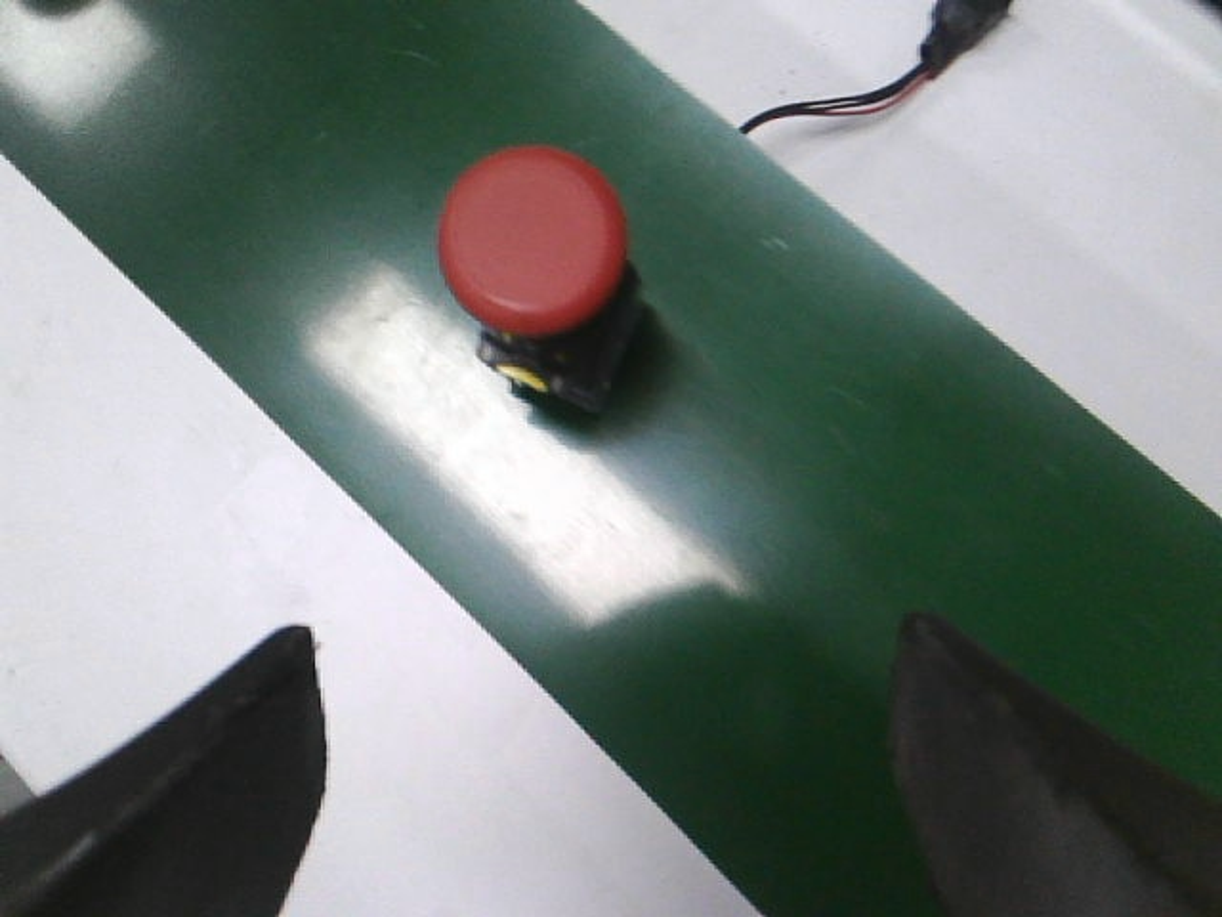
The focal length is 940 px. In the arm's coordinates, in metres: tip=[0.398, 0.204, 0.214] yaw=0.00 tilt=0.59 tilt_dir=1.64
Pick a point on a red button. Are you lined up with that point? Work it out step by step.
Red button: at (531, 218)
Spot straight below the gripper: (649, 673)
Offset right in the image ≈ -0.019 m
Offset up in the image ≈ 0.091 m
Image right, in the arm's axes = (cos(yaw), sin(yaw)) = (cos(0.00), sin(0.00)) = (1.000, 0.000)
Image up, in the arm's axes = (-sin(yaw), cos(yaw)) = (0.000, 1.000)
Move = offset right × image right + offset up × image up = -0.019 × (1.000, 0.000) + 0.091 × (0.000, 1.000) = (-0.019, 0.091) m
Goal = tip + move = (0.398, 0.204) + (-0.019, 0.091) = (0.379, 0.295) m
Length of the move = √((-0.019)² + 0.091²) = 0.093 m
Lined up (within 0.02 m)? 0.093 ≥ 0.02, so no
